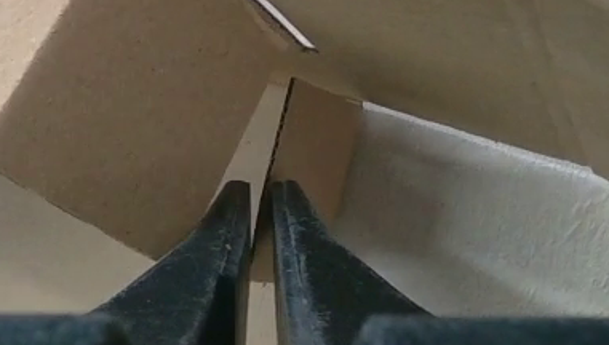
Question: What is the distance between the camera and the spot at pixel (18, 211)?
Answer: 22.8cm

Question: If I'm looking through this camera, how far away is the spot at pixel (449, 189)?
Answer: 17.1cm

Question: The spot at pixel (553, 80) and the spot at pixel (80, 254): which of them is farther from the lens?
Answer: the spot at pixel (80, 254)

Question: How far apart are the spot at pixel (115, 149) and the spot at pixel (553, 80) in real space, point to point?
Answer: 7.1cm

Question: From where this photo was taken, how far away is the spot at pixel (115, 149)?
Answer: 11.4cm

